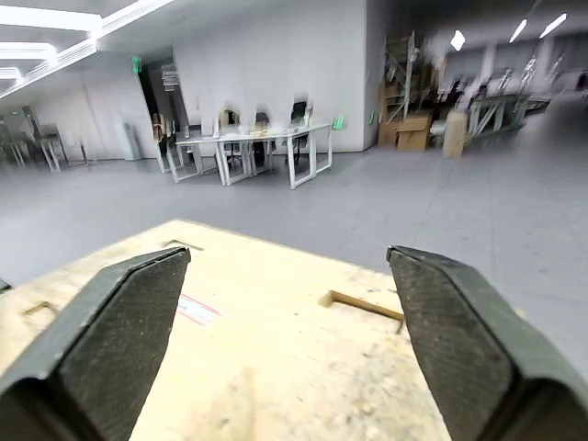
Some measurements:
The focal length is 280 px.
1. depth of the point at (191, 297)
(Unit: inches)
17.7 in
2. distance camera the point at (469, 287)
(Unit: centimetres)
6.5 cm
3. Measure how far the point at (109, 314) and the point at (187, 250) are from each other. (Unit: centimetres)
4.1 cm
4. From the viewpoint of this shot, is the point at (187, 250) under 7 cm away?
no
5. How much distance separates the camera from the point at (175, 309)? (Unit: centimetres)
9.0 cm
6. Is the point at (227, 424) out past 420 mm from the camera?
no
